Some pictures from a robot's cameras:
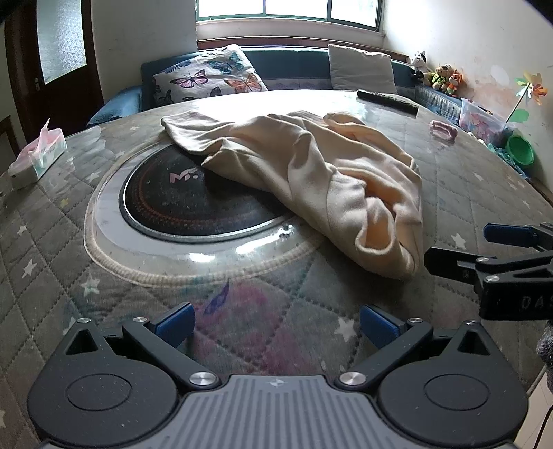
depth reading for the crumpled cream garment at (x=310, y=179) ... 220 mm
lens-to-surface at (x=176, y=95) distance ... 1205 mm
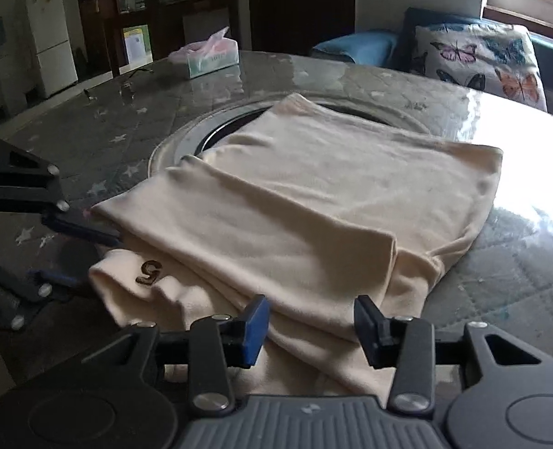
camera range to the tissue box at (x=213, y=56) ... 586 mm
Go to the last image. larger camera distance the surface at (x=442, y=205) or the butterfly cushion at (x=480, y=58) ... the butterfly cushion at (x=480, y=58)
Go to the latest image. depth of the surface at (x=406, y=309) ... 174 mm
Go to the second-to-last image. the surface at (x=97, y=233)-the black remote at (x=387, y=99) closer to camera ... the surface at (x=97, y=233)
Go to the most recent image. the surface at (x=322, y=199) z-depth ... 278 mm
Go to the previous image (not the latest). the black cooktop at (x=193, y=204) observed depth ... 241 mm
